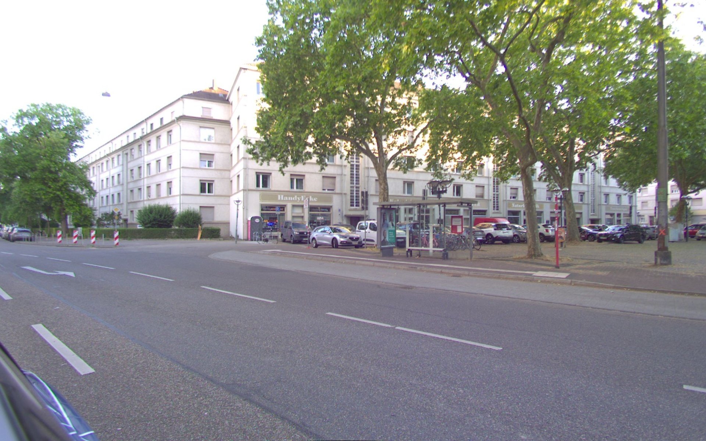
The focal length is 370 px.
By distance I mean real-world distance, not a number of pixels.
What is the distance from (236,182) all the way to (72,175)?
23.7m

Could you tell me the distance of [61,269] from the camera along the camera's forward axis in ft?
43.1

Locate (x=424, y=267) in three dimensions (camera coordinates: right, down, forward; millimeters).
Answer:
(2853, 1721, 13543)

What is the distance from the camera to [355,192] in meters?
41.3

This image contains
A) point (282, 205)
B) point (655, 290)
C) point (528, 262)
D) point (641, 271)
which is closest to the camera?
point (655, 290)

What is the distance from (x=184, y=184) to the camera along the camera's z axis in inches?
1639

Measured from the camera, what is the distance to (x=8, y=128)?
1655 inches

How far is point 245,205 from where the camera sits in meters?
35.7

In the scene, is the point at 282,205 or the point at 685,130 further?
the point at 282,205

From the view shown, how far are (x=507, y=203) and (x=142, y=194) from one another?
50.6 metres

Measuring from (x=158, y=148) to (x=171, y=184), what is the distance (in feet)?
23.9

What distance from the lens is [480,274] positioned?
12063 mm

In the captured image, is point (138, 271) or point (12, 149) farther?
point (12, 149)

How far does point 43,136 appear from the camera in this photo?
44252 millimetres

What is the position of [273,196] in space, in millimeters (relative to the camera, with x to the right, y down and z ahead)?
(-7431, -2234, 36869)

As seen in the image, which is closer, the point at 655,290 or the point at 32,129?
the point at 655,290

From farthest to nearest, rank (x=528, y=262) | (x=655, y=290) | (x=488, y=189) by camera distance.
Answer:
(x=488, y=189), (x=528, y=262), (x=655, y=290)

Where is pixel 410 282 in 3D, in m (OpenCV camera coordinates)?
(1.86, 1.83, 10.86)

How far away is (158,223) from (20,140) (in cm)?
2252

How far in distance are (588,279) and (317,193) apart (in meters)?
30.6

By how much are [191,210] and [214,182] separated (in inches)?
160

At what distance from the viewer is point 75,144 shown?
157 feet

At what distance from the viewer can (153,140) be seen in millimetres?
48112
